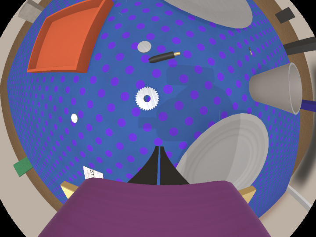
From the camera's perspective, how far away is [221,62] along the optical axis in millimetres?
159

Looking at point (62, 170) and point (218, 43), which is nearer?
point (218, 43)

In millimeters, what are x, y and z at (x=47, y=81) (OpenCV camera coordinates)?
(-272, -90, 161)

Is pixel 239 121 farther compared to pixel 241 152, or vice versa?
pixel 241 152

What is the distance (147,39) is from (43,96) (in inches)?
11.18

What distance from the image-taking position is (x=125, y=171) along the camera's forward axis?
19.8cm

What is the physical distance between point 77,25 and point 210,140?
1.217ft

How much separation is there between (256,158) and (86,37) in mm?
440

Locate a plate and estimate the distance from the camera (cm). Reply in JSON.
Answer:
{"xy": [227, 152], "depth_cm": 18.7}

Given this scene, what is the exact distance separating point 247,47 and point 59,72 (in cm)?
41.7

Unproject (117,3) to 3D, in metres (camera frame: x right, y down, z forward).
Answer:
(-0.087, -0.246, 0.132)

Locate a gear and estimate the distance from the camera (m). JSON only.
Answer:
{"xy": [142, 100], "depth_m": 0.164}

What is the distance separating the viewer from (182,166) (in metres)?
0.171

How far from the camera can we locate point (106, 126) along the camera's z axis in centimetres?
18.1

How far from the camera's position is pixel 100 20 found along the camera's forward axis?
12.9 cm

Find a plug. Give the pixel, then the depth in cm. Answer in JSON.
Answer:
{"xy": [163, 57], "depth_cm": 15.0}

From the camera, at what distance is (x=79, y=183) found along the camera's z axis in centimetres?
21.2

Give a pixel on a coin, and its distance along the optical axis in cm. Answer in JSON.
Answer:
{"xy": [144, 46], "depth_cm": 15.4}

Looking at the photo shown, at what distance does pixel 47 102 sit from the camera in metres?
0.171

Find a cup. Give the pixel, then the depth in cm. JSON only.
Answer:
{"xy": [271, 90], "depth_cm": 10.5}

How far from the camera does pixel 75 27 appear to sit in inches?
5.37

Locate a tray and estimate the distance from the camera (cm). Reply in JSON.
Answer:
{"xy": [70, 39], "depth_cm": 14.2}
